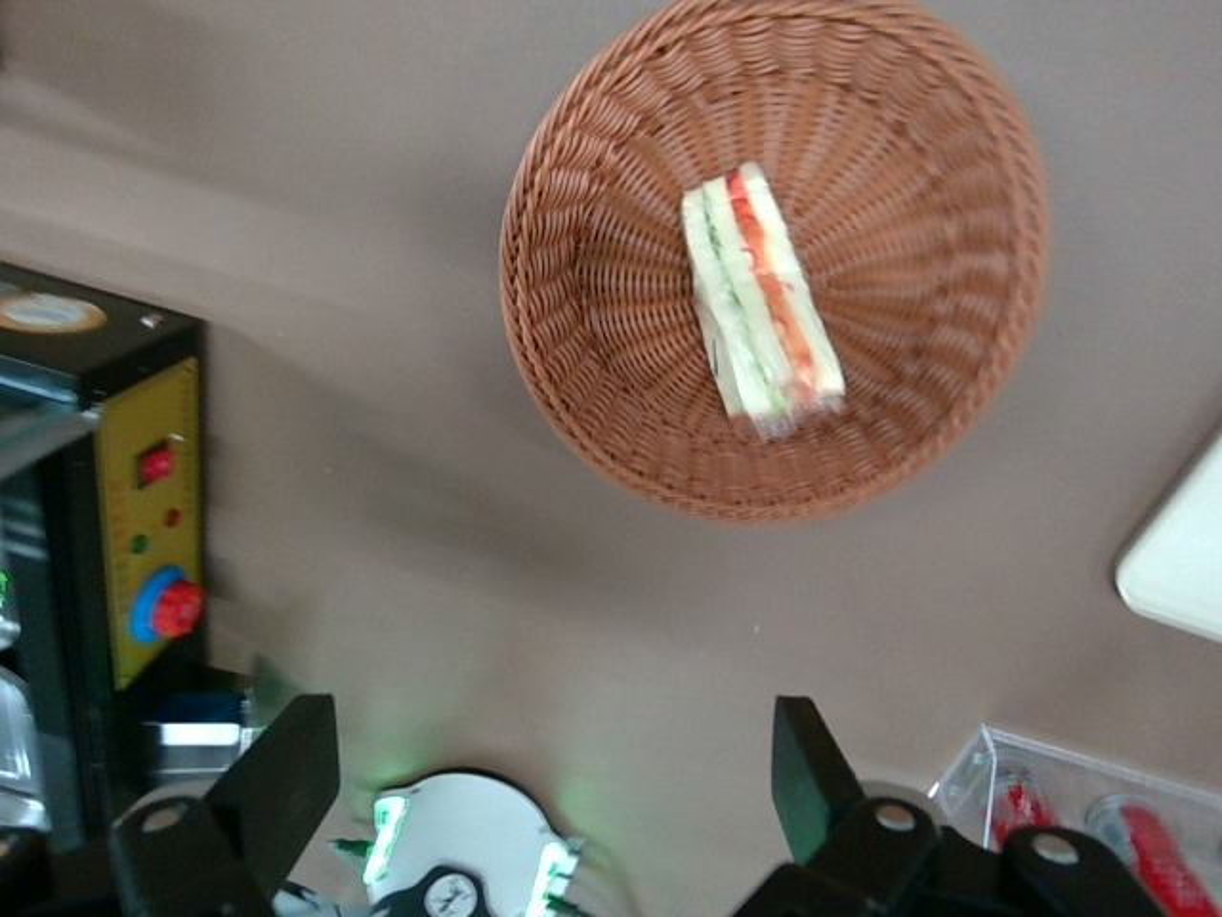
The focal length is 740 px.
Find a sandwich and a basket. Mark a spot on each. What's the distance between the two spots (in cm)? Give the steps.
Sandwich: pixel (762, 298), depth ≈ 37.3 cm
Basket: pixel (573, 365), depth ≈ 46.3 cm
Difference across the image ≈ 10.3 cm
Depth difference = 46.3 − 37.3 = 9.0 cm
Total distance = √(difference across the image² + depth difference²) = √(10.3² + 9.0²) = 13.7 cm
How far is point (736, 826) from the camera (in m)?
0.678
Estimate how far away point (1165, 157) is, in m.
0.403
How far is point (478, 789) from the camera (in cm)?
65.7
